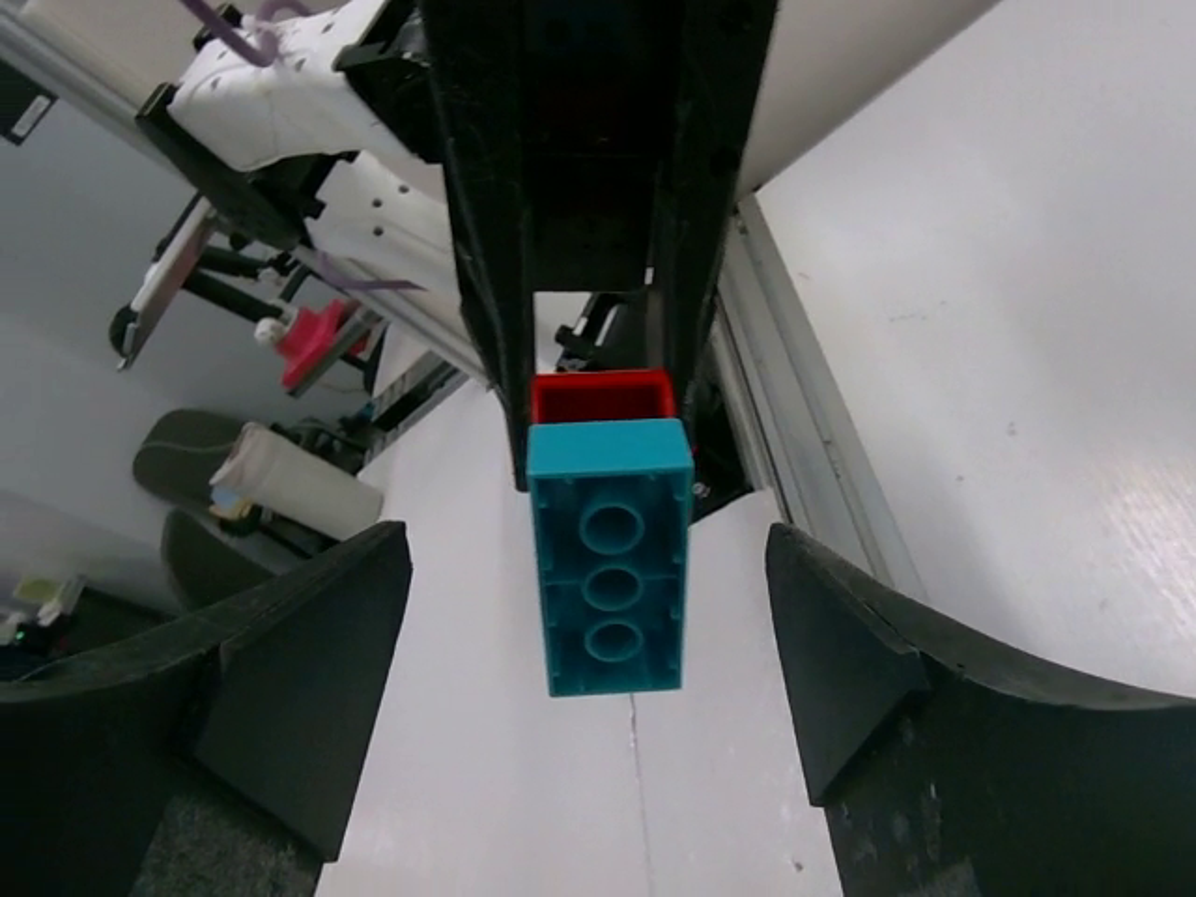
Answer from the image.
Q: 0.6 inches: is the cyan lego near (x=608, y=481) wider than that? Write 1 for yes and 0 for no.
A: 1
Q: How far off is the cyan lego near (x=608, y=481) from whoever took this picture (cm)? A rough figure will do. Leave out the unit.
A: 14
